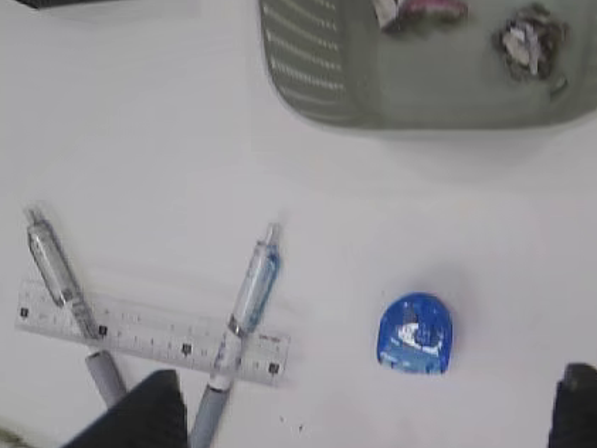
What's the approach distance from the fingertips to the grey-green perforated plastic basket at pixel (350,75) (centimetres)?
26.7 centimetres
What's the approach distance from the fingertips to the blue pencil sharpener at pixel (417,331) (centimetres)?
19.3 centimetres
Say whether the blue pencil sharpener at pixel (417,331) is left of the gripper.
No
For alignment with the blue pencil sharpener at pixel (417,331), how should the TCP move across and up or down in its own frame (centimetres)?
2.9 centimetres right and 10.9 centimetres down
